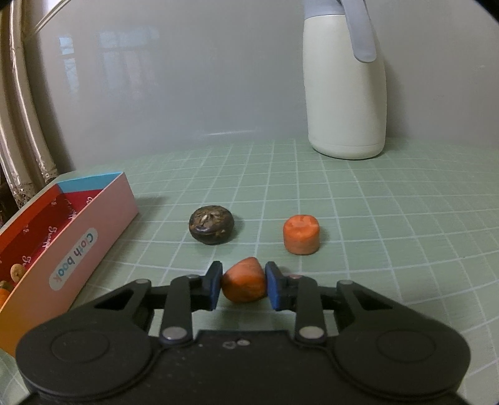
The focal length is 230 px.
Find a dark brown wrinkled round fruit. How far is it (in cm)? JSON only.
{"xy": [211, 225], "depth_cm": 20.2}
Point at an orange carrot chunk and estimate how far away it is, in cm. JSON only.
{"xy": [245, 284], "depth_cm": 12.7}
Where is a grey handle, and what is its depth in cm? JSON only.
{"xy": [360, 34], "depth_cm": 17.1}
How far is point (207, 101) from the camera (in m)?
0.43
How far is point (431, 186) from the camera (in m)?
0.22
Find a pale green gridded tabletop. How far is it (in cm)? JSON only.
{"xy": [374, 218], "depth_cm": 20.1}
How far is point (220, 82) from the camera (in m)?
0.40
